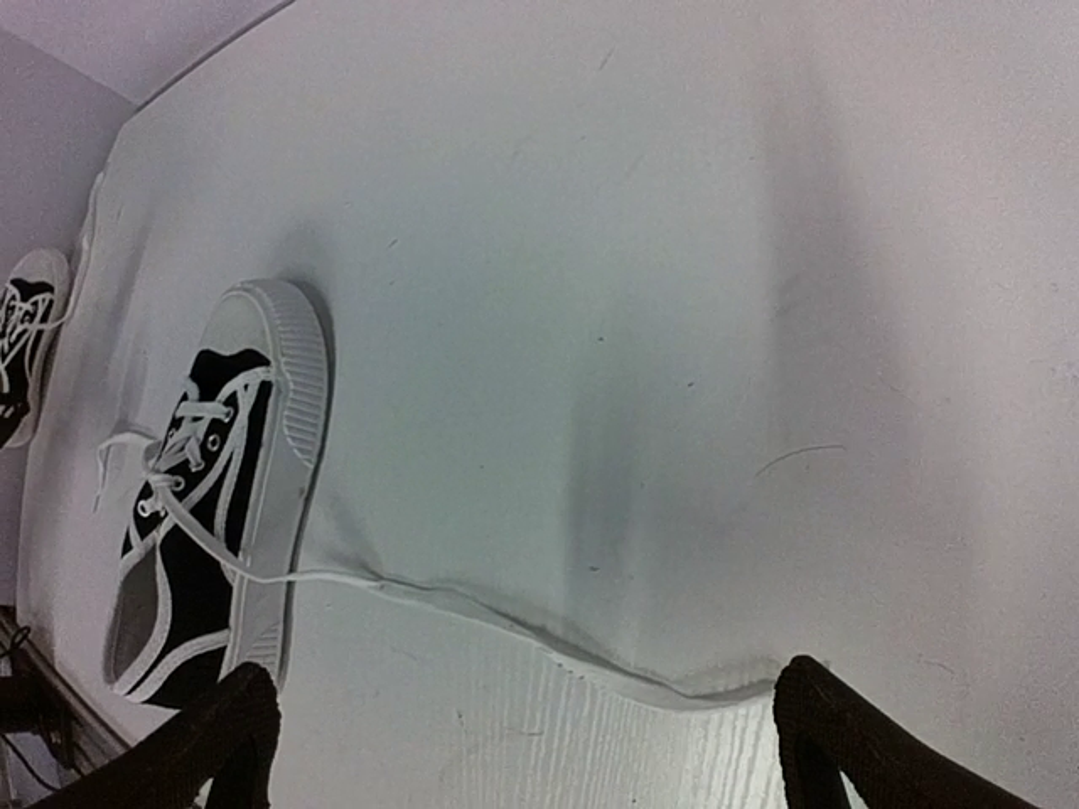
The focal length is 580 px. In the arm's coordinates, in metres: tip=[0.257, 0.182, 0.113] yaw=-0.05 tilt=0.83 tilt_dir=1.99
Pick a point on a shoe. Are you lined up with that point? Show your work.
Shoe: pixel (211, 498)
Going straight down, the gripper lands at: (678, 621)
Offset right in the picture ~ -0.203 m
Offset up in the picture ~ 0.047 m
Picture right, in the arm's axes = (cos(yaw), sin(yaw)) = (cos(-0.05), sin(-0.05)) = (0.999, -0.050)
Picture up, in the arm's axes = (-sin(yaw), cos(yaw)) = (0.050, 0.999)
Move = offset right * picture right + offset up * picture up = -0.203 * (0.999, -0.050) + 0.047 * (0.050, 0.999) = (-0.200, 0.057) m
Goal = tip + move = (0.257, 0.182) + (-0.200, 0.057) = (0.057, 0.239) m
Distance to move = sqrt((-0.200)**2 + 0.057**2) = 0.208 m
Lined up (within 0.02 m)? 0.208 >= 0.02, so no
